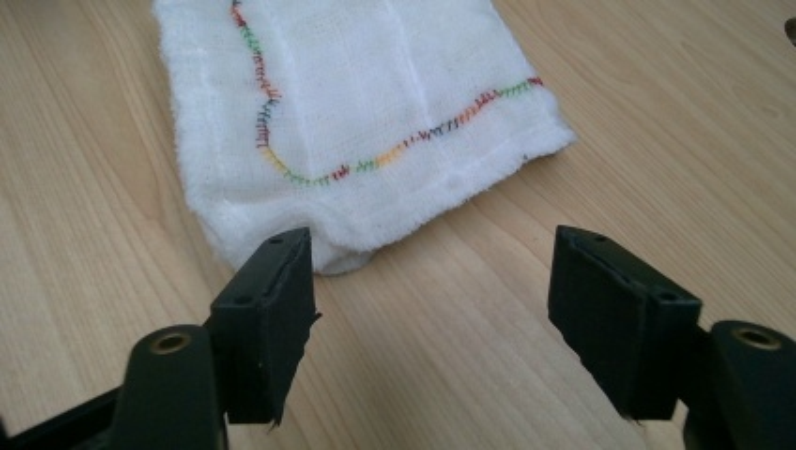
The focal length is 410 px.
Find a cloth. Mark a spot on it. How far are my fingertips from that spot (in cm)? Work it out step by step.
Where the fingertips would meet: pixel (429, 248), depth ~ 11.2 cm
Cloth: pixel (363, 107), depth ~ 15.5 cm
Forward = object depth - fingertip depth = 15.5 - 11.2 = 4.3 cm
Right of the fingertips ~ -2.2 cm
Down from the fingertips ~ -5.1 cm
Straight-line distance = sqrt(forward**2 + right**2 + down**2) = sqrt(4.3**2 + (-2.2)**2 + (-5.1)**2) = 7.0 cm
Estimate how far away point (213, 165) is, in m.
0.131
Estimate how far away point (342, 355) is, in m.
0.135
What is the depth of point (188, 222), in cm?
14.7
